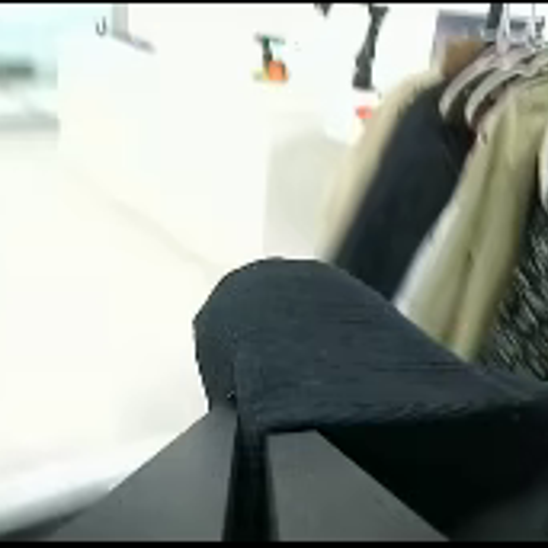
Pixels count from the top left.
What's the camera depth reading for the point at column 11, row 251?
about 169.9 cm
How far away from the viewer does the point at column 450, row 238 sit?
about 95.8 cm
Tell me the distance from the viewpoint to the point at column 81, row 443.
about 111.3 cm
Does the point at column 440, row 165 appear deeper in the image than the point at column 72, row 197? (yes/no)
no
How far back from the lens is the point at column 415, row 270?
about 101.3 cm
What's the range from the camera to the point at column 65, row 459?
about 107.4 cm
